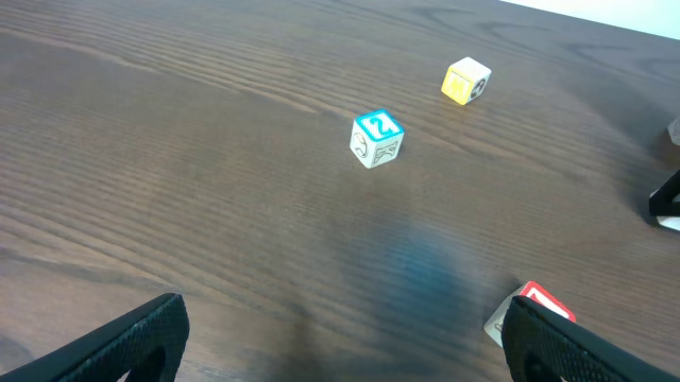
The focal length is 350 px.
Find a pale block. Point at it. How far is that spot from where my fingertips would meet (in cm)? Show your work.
Where the fingertips would meet: pixel (339, 313), depth: about 9.5 cm
Pale block: pixel (376, 131), depth: about 26.0 cm
Forward = object depth - fingertip depth = 26.0 - 9.5 = 16.5 cm
Right of the fingertips: about 2.6 cm
Down from the fingertips: about -7.9 cm
Straight-line distance = sqrt(forward^2 + right^2 + down^2) = sqrt(16.5^2 + 2.6^2 + (-7.9)^2) = 18.5 cm
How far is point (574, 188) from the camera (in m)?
0.29
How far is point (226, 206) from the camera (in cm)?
24.3
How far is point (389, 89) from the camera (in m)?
0.34
